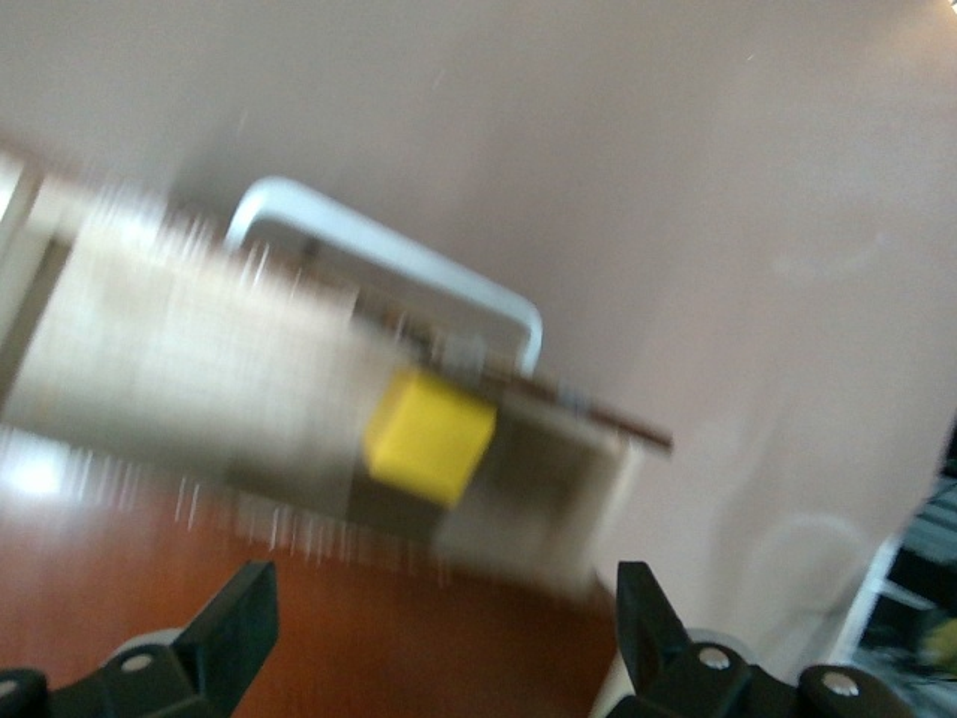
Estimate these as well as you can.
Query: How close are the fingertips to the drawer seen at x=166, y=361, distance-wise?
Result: 18.4 cm
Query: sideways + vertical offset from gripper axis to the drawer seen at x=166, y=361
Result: left 13.8 cm and up 5.5 cm
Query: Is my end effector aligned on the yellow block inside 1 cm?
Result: no
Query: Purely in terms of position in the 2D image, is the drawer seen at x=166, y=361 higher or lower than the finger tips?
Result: higher
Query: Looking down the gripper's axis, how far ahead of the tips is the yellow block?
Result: 13.2 cm
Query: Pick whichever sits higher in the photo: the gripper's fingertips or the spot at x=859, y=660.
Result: the gripper's fingertips
